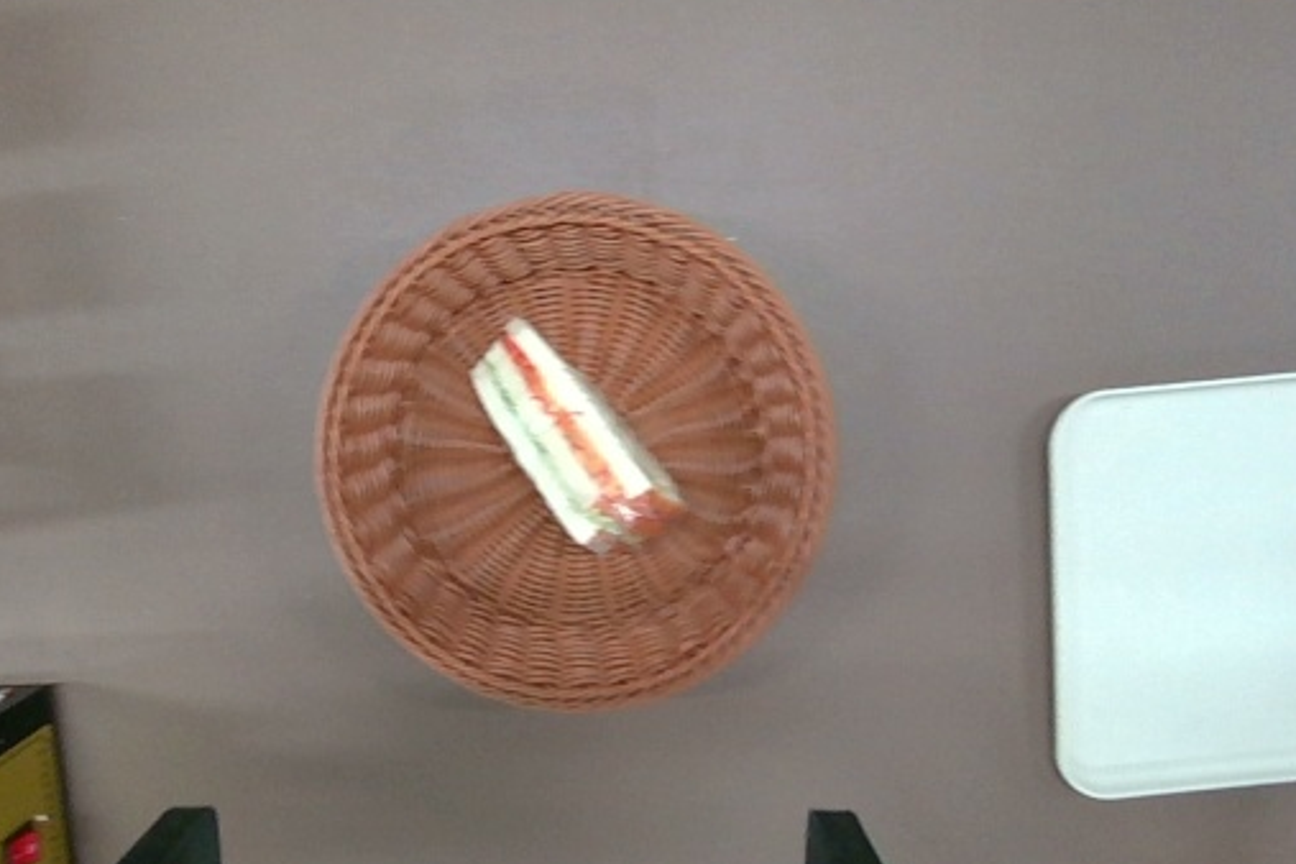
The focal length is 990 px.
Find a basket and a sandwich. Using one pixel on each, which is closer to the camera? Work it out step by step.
Basket: pixel (412, 571), depth ≈ 60.1 cm
Sandwich: pixel (571, 438), depth ≈ 51.2 cm
Comparison: 51.2 < 60.1
Closer to the camera: sandwich
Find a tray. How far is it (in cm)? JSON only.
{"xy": [1228, 571], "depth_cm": 62.5}
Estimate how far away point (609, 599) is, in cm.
61.9
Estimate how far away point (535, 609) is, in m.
0.62
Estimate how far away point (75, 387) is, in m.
0.61
